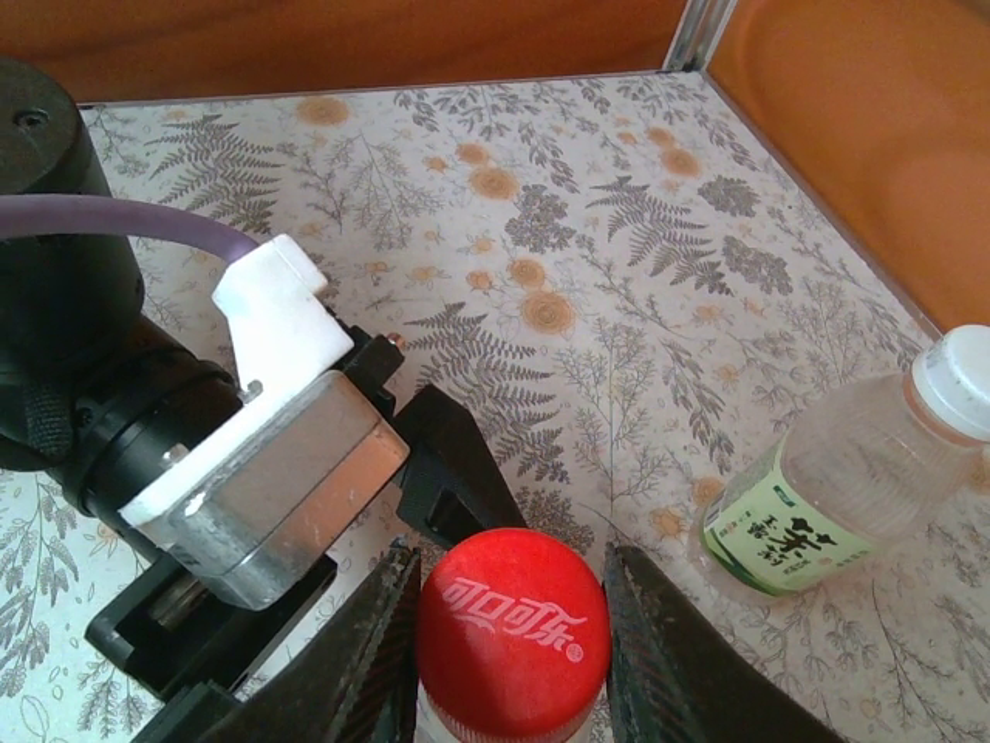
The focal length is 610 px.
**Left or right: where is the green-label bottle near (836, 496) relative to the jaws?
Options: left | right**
right

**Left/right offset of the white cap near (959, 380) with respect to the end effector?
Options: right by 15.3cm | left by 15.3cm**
right by 15.3cm

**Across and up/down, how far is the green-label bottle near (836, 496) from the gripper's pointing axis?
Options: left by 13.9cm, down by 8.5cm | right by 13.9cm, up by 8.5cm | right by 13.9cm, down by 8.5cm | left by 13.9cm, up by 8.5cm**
right by 13.9cm, down by 8.5cm

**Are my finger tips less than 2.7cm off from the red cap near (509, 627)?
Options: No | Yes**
Yes

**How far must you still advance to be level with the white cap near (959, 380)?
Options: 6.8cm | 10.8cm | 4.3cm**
10.8cm

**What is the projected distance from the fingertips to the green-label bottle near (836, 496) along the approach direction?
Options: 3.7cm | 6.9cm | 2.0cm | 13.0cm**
13.0cm

